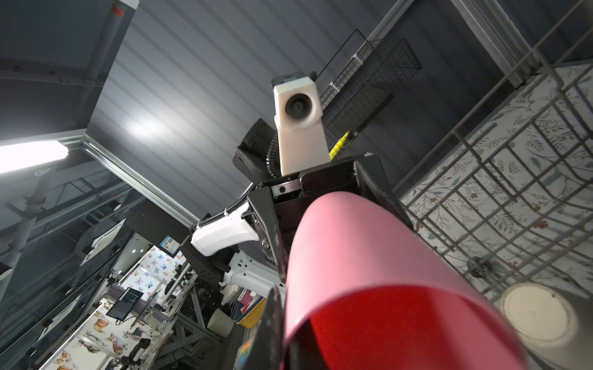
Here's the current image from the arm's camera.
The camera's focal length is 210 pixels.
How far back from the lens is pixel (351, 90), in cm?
60.4 centimetres.
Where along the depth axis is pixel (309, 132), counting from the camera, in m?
0.176 metres.
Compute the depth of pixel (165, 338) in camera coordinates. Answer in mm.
2328 millimetres.
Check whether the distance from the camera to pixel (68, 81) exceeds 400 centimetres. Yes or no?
No.
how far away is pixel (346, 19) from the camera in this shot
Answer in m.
0.565 metres.
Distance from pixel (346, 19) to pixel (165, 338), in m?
3.112 metres.
